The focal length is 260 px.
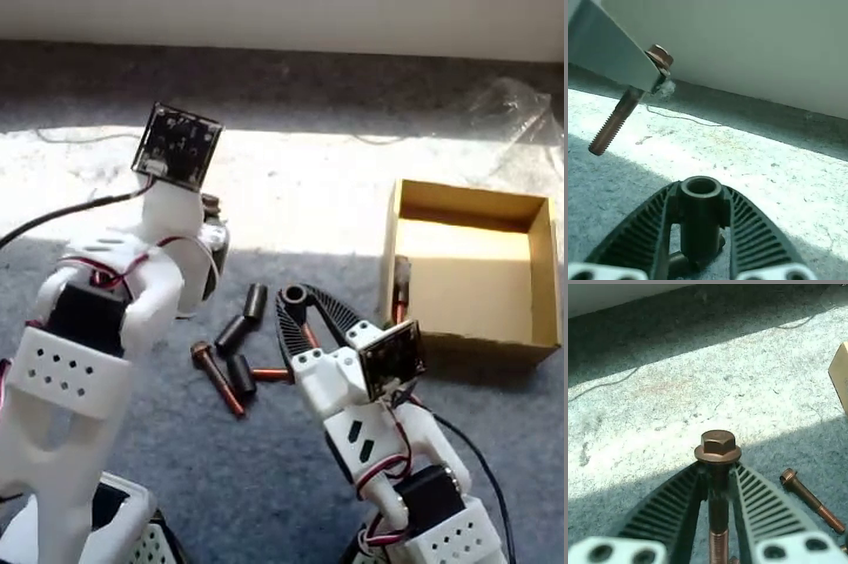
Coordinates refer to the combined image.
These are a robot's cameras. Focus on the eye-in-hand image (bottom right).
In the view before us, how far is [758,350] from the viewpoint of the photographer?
33.8 cm

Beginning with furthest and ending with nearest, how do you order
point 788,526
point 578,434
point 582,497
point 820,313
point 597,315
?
point 597,315 → point 820,313 → point 578,434 → point 582,497 → point 788,526

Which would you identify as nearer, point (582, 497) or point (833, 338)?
point (582, 497)

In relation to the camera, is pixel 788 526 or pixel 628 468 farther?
pixel 628 468

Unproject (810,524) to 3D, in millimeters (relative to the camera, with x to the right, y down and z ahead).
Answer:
(31, 30, 78)

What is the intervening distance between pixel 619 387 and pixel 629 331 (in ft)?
0.299

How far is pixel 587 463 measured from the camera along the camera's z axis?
0.977 feet

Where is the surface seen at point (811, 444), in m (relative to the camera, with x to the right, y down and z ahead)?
(0.112, 0.022, 0.278)

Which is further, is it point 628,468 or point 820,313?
point 820,313

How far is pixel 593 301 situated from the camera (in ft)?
1.259

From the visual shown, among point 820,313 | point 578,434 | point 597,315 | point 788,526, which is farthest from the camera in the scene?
point 597,315

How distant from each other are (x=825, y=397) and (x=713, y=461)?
238 mm

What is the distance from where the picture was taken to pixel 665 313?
1.247ft

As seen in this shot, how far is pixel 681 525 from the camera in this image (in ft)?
0.278

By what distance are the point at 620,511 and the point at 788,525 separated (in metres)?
0.231

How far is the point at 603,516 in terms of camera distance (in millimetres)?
272

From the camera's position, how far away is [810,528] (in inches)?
2.99

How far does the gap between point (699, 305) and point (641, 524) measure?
359 millimetres

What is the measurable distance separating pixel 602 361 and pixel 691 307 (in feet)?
0.479

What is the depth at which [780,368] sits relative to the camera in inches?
12.71

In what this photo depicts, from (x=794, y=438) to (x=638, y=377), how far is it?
206mm

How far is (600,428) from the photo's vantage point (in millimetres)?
315

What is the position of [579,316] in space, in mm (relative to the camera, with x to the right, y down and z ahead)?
(-186, -156, 395)
